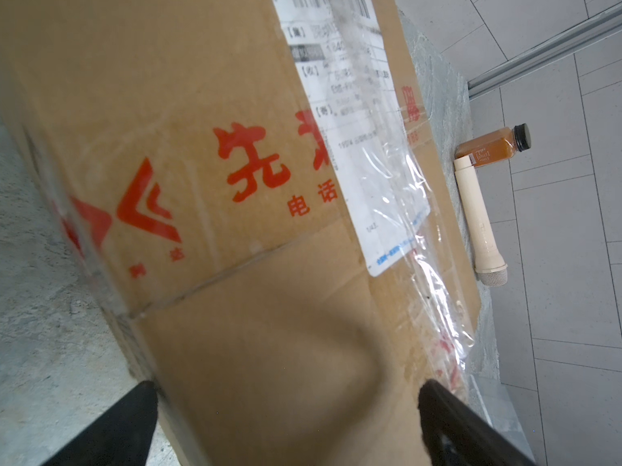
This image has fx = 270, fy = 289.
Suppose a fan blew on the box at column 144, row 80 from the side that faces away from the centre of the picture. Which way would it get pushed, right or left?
right
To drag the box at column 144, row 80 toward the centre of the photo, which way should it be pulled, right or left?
right
